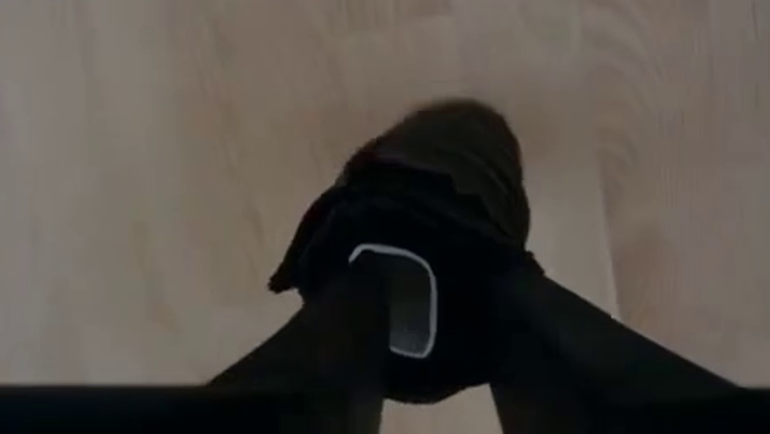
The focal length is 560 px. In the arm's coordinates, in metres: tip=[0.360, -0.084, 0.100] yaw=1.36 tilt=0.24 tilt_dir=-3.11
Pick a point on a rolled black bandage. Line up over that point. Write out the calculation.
Rolled black bandage: pixel (432, 191)
Where the gripper would land: (432, 275)
Gap right in the picture ≈ 0.001 m
Gap up in the picture ≈ 0.016 m
Picture right, in the arm's axes = (cos(yaw), sin(yaw)) = (cos(1.36), sin(1.36)) = (0.209, 0.978)
Picture up, in the arm's axes = (-sin(yaw), cos(yaw)) = (-0.978, 0.209)
Move = gap right * picture right + gap up * picture up = 0.001 * (0.209, 0.978) + 0.016 * (-0.978, 0.209) = (-0.015, 0.004) m
New position = tip + move = (0.360, -0.084) + (-0.015, 0.004) = (0.345, -0.080) m
Distance to move = sqrt((-0.015)^2 + 0.004^2) = 0.016 m
Lined up before the move (within 0.02 m)? 0.016 < 0.02, so yes
